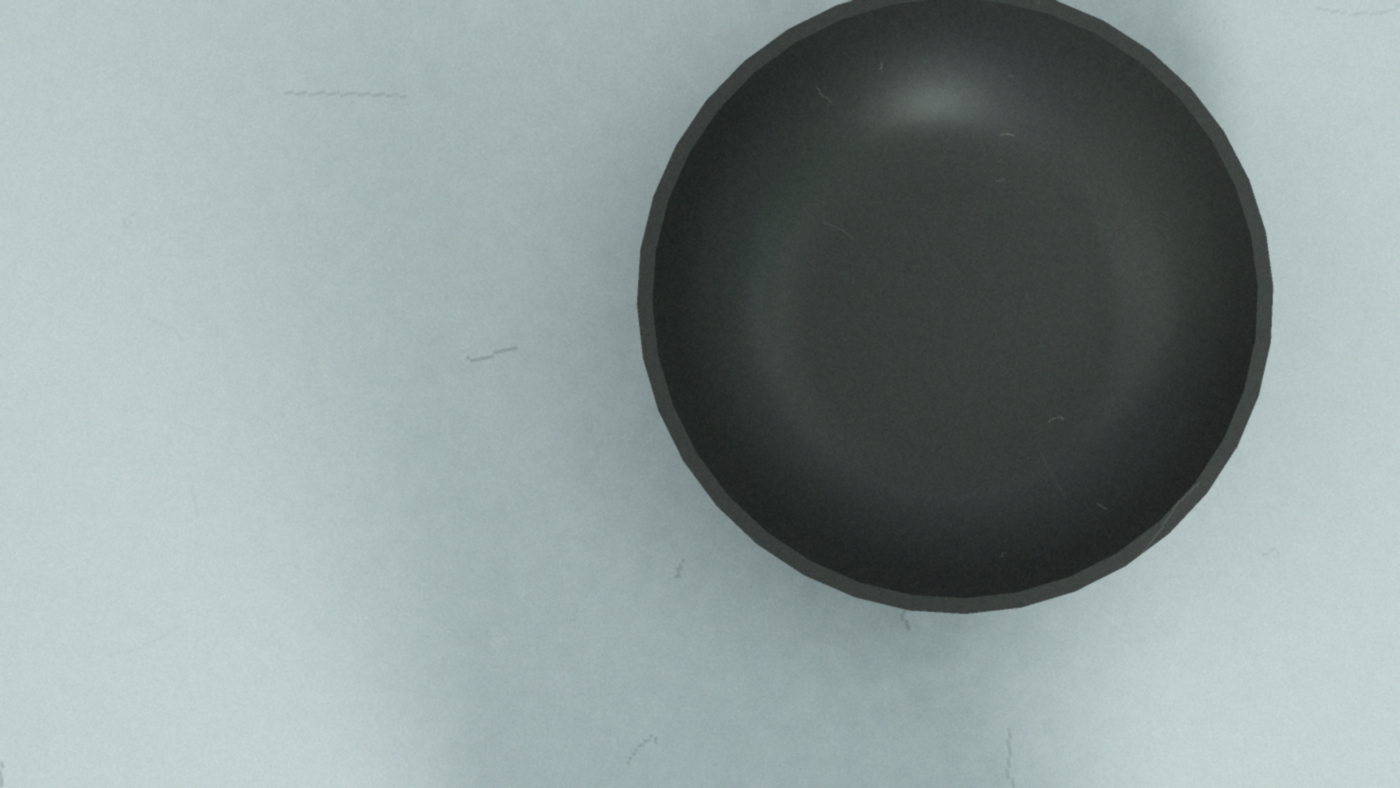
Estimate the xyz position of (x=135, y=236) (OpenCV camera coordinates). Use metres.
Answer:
(-0.114, -0.032, 0.655)

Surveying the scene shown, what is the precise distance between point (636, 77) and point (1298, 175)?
135 millimetres

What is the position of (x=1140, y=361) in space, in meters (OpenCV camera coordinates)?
(0.087, -0.006, 0.642)

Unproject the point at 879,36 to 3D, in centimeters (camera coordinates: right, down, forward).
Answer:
(3.5, -7.0, 63.6)

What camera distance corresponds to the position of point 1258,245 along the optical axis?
0.62 meters

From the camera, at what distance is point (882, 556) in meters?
0.63

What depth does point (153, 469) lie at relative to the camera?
25.59 inches

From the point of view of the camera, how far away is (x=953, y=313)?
0.65 metres

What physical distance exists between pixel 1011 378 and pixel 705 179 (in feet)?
0.24

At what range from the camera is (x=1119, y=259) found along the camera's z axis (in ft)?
2.12

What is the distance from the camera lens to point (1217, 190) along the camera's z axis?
629 millimetres

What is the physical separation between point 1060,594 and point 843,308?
0.245 ft

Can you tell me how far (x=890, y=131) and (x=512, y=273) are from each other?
8.1 cm

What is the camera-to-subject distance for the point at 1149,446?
2.080ft

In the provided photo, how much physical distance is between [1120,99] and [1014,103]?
2.2 centimetres

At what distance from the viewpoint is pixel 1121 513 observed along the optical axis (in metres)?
0.63

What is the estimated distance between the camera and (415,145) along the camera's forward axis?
656mm

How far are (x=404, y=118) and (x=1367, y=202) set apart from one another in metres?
0.20
